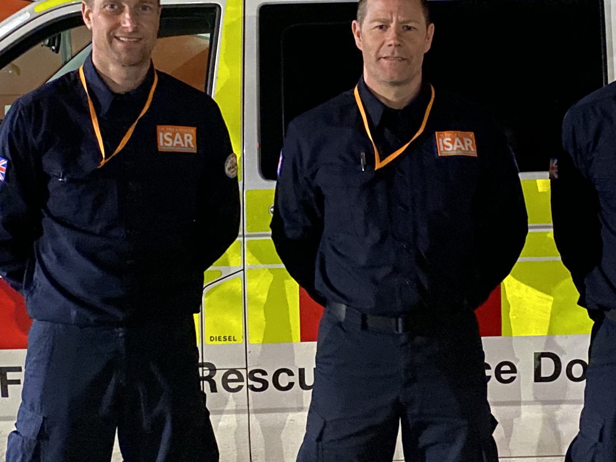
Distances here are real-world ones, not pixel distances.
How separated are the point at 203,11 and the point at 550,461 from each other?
2.12m

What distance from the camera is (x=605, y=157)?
9.88 feet

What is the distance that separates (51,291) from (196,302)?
1.27ft

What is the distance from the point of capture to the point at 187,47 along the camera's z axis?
4.35 meters

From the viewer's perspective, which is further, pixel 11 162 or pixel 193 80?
pixel 193 80

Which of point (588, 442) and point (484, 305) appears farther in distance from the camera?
point (484, 305)

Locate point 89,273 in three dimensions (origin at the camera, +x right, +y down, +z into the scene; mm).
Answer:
(-570, 111, 3088)

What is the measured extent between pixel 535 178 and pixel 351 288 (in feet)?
4.60

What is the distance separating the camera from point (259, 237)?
4208 mm

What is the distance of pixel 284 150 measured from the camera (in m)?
3.17

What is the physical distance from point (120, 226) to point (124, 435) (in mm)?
573

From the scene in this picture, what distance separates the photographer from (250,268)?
4.21 meters

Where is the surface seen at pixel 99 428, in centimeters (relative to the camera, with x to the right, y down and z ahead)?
(-55, 52, 313)

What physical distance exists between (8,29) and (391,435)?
7.08 feet

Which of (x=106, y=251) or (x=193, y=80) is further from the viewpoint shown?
(x=193, y=80)

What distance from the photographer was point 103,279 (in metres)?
3.08

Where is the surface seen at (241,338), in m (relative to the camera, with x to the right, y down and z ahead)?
(-0.24, 0.39, 4.25)

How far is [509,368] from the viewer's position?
425cm

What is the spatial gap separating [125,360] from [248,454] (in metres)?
1.37

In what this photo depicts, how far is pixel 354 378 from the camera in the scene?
9.89ft

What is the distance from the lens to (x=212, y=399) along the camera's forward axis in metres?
4.31
